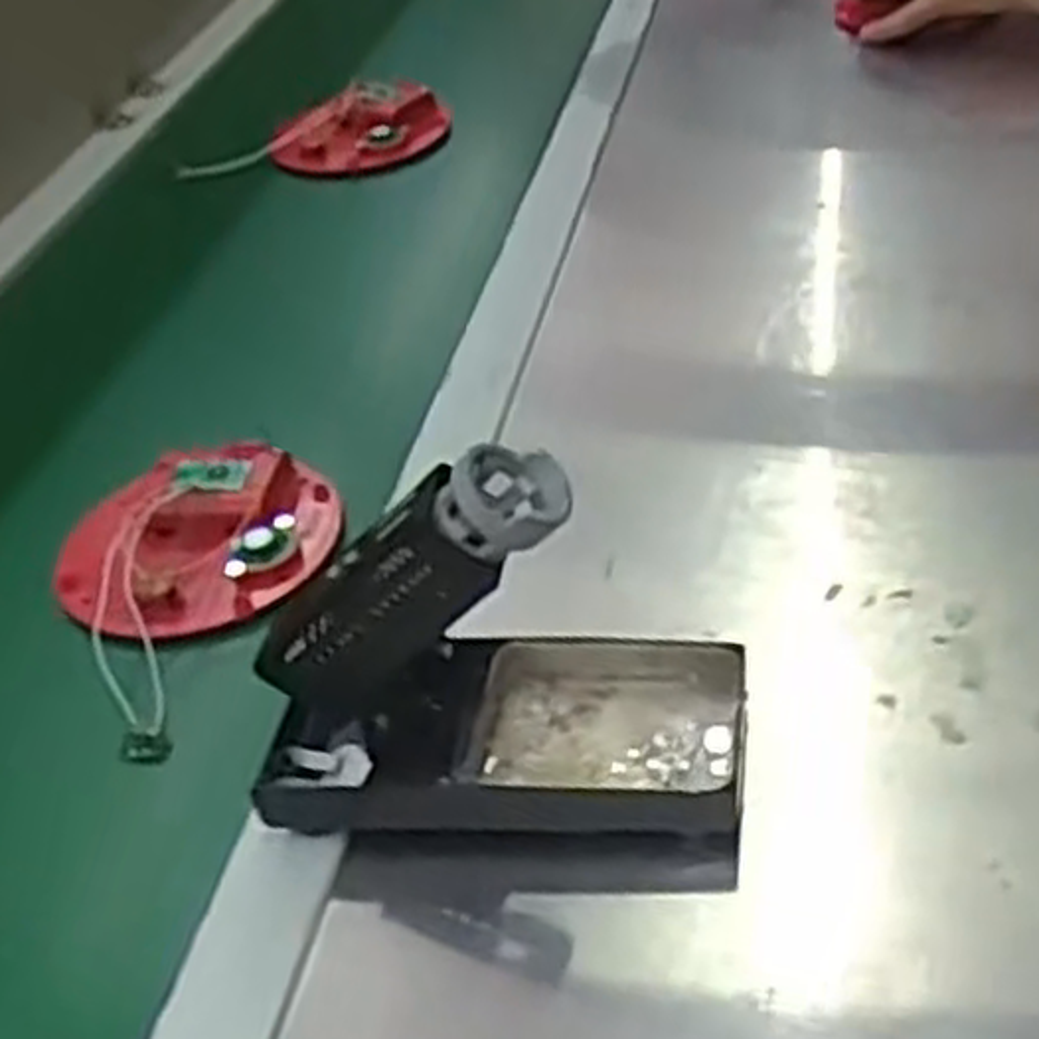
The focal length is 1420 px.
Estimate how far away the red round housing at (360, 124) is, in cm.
102.2
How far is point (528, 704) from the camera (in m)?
0.438
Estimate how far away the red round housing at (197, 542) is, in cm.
63.4
